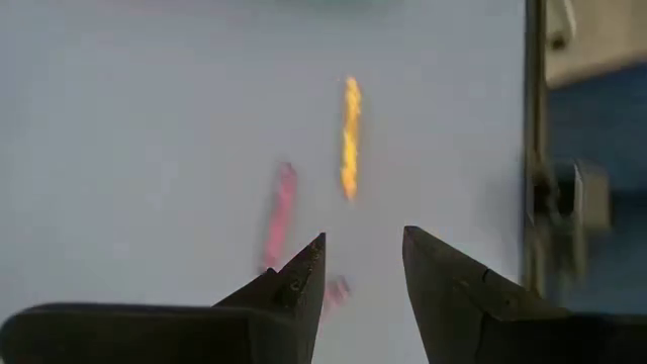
* **viewer distance to pixel column 476, row 145 (cm):** 28.8
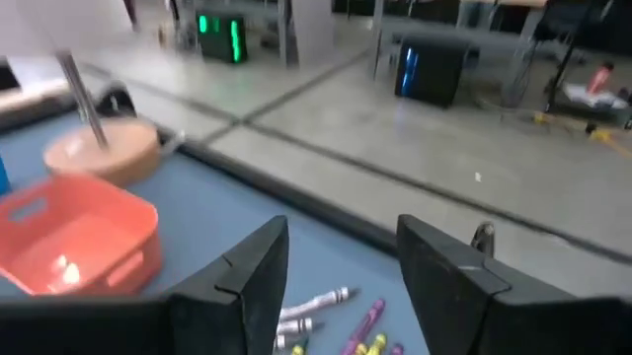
* **viewer distance to pixel column 589, row 77 (cm):** 275.7
